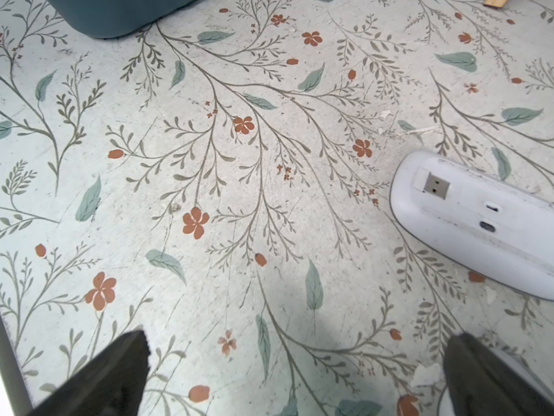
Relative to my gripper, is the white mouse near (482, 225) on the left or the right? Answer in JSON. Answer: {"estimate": "right"}
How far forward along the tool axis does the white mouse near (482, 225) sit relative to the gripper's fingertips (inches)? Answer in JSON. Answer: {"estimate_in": 3.3}
